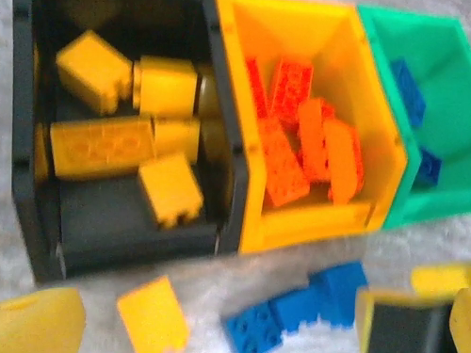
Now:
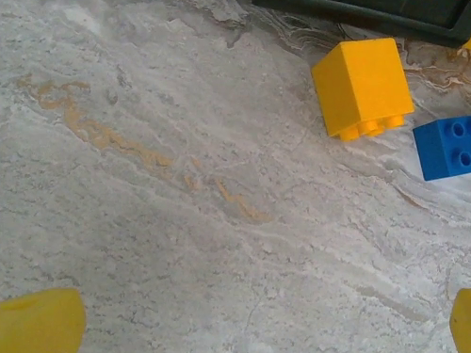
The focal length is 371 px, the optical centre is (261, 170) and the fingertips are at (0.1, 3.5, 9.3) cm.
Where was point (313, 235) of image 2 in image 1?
out of view
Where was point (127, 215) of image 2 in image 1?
out of view
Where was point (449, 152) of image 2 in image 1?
[241, 344]
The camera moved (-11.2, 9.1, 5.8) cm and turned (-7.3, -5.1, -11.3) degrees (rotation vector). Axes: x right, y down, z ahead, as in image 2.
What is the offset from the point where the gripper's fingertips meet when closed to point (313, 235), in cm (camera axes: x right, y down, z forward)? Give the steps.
In image 1: out of view, so can't triangulate
Estimated depth ≈ 18.5 cm
Right of the camera = (x − centre x) × depth ÷ focal length = (313 − 261) × 18.5 ÷ 371 = 2.6 cm
Down from the camera = (y − centre y) × depth ÷ focal length = (235 − 170) × 18.5 ÷ 371 = 3.2 cm
Offset = (right, down, depth) − fingertips = (2.6, 3.2, 18.5) − (0.1, 3.5, 9.3) = (2.5, -0.3, 9.2) cm
Between the fingers? no
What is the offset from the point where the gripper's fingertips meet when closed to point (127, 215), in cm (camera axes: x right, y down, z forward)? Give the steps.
In image 1: out of view, so can't triangulate
Estimated depth ≈ 15.9 cm
Right of the camera = (x − centre x) × depth ÷ focal length = (127 − 261) × 15.9 ÷ 371 = -5.7 cm
Down from the camera = (y − centre y) × depth ÷ focal length = (215 − 170) × 15.9 ÷ 371 = 1.9 cm
Offset = (right, down, depth) − fingertips = (-5.7, 1.9, 15.9) − (0.1, 3.5, 9.3) = (-5.8, -1.6, 6.6) cm
Between the fingers? no
